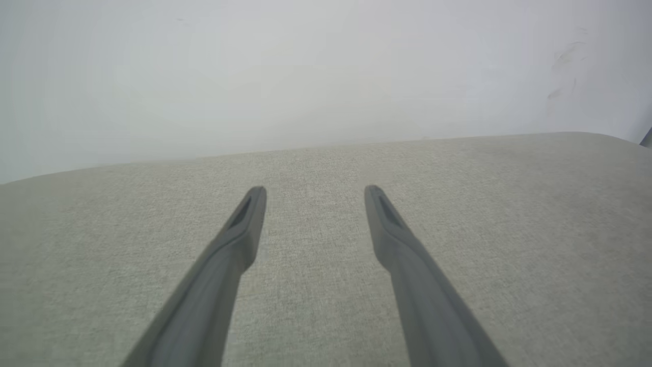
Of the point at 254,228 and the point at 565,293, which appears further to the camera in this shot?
the point at 565,293

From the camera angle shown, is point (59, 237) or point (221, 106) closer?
point (59, 237)

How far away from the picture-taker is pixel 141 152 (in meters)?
0.526

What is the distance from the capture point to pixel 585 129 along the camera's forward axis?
690mm

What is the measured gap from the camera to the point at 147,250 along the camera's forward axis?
0.661 feet

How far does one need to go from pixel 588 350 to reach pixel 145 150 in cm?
68.8

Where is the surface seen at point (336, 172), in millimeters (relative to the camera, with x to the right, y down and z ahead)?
(14, -5, 304)

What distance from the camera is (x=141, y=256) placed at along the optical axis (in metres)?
0.196

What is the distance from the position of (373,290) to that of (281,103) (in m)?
0.434

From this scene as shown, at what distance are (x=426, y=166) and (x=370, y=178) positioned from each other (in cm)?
8.0

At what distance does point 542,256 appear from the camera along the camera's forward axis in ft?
0.638

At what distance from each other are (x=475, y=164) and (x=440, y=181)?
0.077 meters

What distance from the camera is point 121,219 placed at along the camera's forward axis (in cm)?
23.4

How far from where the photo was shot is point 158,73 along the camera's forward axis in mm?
452

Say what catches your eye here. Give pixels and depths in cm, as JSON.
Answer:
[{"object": "white wall", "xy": [326, 66], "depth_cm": 49.3}]

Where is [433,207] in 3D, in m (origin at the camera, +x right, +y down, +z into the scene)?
(0.108, 0.031, 0.245)

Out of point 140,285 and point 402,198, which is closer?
point 140,285

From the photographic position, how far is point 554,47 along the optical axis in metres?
0.548
